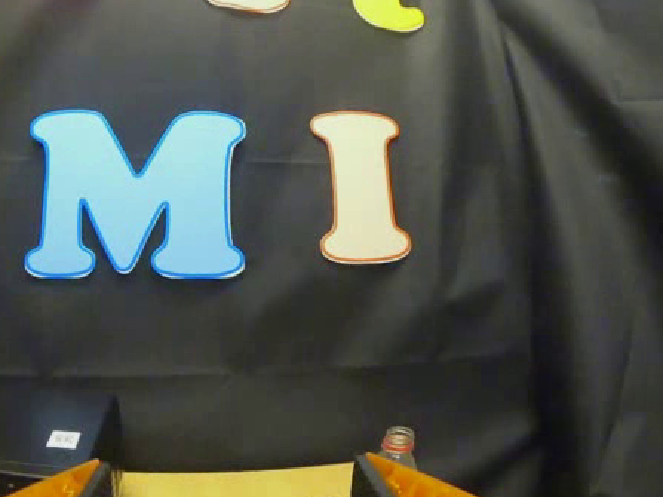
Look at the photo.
How far does the spot at (573, 322) lie from the point of view of this shot? In centimetres, please.

roughly 79 centimetres

Range to the spot at (297, 94)? In centimetres, please.

roughly 79 centimetres

Out of the spot at (374, 419) and the spot at (109, 337), which one is the farther away?

the spot at (374, 419)

From the spot at (200, 227), how far is the spot at (573, 322)? In centimetres, please.

roughly 68 centimetres

In this photo, does the spot at (227, 25) lie less than 40 centimetres from the point the shot was taken from? Reply YES or NO.

NO

If I'm looking through this camera, how far away is the spot at (580, 344)? In centimetres, please.

roughly 77 centimetres

how far away is the spot at (200, 227) from the camera in this shot
In centimetres, please.

roughly 71 centimetres

If you stretched a string from the spot at (297, 94) straight to the spot at (227, 25), how long would it be? In centimetres, please.

roughly 20 centimetres

